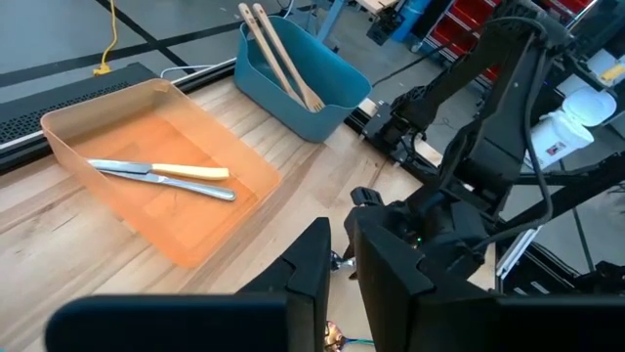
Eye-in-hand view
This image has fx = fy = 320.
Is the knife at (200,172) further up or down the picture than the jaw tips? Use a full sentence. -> The knife at (200,172) is further up in the picture.
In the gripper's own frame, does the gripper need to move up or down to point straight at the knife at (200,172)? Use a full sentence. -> To aim directly at the knife at (200,172), the end effector must shift, in its own frame, down.
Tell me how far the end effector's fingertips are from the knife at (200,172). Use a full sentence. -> The distance from the fingertips to the knife at (200,172) is 0.415m.
